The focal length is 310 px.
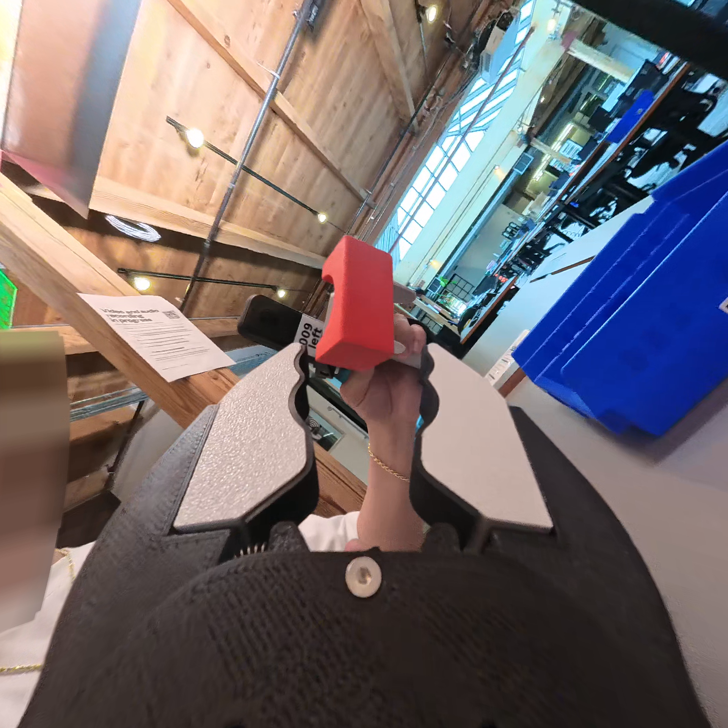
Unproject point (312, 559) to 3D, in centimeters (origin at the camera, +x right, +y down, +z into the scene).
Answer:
(-0.9, 3.3, 5.2)

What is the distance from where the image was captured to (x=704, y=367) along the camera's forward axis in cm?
25.4

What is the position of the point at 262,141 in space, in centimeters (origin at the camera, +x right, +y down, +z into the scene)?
(-96.5, -212.3, 291.5)

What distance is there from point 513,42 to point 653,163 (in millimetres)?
2885

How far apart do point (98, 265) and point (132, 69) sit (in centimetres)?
168.2

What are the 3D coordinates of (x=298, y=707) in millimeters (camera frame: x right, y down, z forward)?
(-8, 43, 38)

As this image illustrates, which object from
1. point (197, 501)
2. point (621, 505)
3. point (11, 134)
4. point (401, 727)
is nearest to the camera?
point (401, 727)

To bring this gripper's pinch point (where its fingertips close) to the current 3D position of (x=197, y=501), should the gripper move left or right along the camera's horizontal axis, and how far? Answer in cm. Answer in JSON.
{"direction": "left", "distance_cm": 3.6}

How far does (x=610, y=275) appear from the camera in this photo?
42.3cm

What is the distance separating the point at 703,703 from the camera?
5.76 inches

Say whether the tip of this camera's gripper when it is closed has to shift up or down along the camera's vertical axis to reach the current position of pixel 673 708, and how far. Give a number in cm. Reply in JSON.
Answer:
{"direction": "down", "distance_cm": 5.3}

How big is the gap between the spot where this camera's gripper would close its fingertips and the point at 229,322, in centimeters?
436.6

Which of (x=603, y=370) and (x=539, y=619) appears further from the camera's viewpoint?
(x=603, y=370)

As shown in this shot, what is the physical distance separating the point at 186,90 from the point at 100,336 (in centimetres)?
222.4

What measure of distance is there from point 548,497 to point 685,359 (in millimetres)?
297

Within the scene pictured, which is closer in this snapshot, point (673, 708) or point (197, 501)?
point (673, 708)

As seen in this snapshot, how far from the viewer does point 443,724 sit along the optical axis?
3.7 cm

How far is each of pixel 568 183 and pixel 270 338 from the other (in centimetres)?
444.9

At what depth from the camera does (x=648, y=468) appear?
259 millimetres

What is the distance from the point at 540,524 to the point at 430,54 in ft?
19.026

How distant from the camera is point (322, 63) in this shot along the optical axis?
2896 mm

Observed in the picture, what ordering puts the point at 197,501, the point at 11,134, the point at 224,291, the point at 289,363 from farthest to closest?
the point at 224,291 → the point at 11,134 → the point at 289,363 → the point at 197,501

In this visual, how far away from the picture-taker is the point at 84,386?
2.965 m

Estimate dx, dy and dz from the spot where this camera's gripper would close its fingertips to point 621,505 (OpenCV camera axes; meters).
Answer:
(0.217, 0.127, 0.113)

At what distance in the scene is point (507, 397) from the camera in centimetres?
69.5

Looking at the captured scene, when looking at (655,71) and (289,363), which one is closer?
(289,363)

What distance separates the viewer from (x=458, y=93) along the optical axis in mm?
4366
